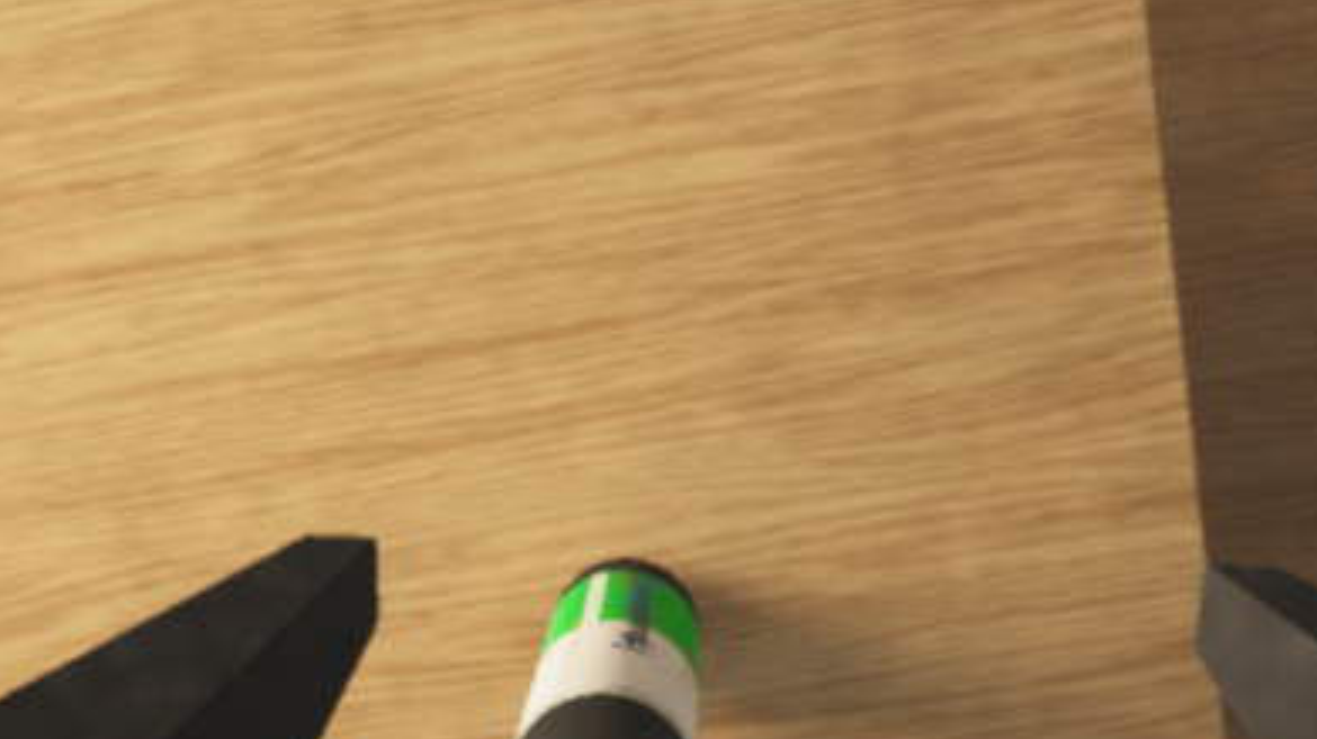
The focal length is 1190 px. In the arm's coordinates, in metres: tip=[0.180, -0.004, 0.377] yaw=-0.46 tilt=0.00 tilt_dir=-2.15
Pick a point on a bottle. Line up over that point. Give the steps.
Bottle: at (609, 720)
Going straight down, the gripper lands at: (731, 210)
Gap right in the picture ≈ -0.035 m
Gap up in the picture ≈ -0.154 m
Picture right, in the arm's axes = (cos(yaw), sin(yaw)) = (cos(-0.46), sin(-0.46)) = (0.896, -0.444)
Picture up, in the arm's axes = (-sin(yaw), cos(yaw)) = (0.444, 0.896)
Move = gap right × picture right + gap up × picture up = -0.035 × (0.896, -0.444) + (-0.154) × (0.444, 0.896) = (-0.100, -0.122) m
New position = tip + move = (0.180, -0.004) + (-0.100, -0.122) = (0.080, -0.126) m
Distance to move = √((-0.100)² + (-0.122)²) = 0.158 m
Already lined up (within 0.02 m)? 0.158 ≥ 0.02, so no
